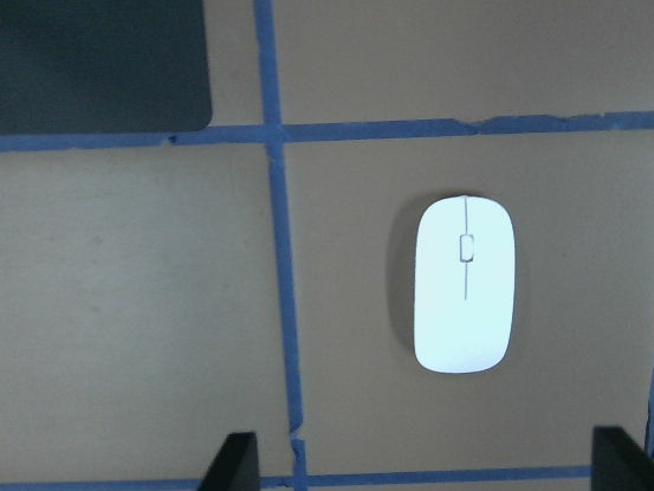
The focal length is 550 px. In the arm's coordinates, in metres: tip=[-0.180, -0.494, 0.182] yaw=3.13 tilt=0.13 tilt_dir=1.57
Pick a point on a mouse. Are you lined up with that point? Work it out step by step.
Mouse: at (466, 236)
Going straight down, the gripper lands at: (399, 265)
Error right in the image ~ 0.039 m
Error up in the image ~ 0.020 m
Image right, in the arm's axes = (cos(yaw), sin(yaw)) = (cos(3.13), sin(3.13)) = (-1.000, 0.012)
Image up, in the arm's axes = (-sin(yaw), cos(yaw)) = (-0.012, -1.000)
Move = error right * image right + error up * image up = 0.039 * (-1.000, 0.012) + 0.020 * (-0.012, -1.000) = (-0.039, -0.020) m
Target = tip + move = (-0.180, -0.494) + (-0.039, -0.020) = (-0.219, -0.514) m
Length of the move = sqrt((-0.039)**2 + (-0.020)**2) = 0.044 m
Lined up (within 0.02 m)? 0.044 >= 0.02, so no
